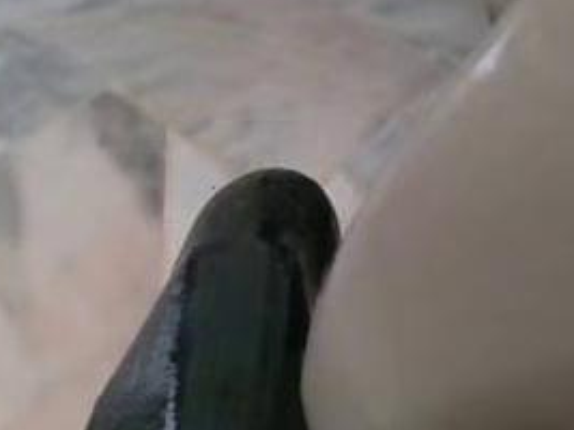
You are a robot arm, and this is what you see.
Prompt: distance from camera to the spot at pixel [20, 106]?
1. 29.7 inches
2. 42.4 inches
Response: 2

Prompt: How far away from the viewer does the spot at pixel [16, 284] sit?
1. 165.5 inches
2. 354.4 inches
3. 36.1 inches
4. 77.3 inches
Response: 3

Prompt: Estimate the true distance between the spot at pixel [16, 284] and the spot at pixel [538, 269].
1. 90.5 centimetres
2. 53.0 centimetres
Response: 1

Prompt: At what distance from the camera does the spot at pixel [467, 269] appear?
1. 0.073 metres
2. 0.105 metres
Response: 1

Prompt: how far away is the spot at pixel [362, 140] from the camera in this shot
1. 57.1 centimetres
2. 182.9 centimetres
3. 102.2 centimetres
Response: 3

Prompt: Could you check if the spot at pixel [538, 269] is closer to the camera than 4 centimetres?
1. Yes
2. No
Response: 2

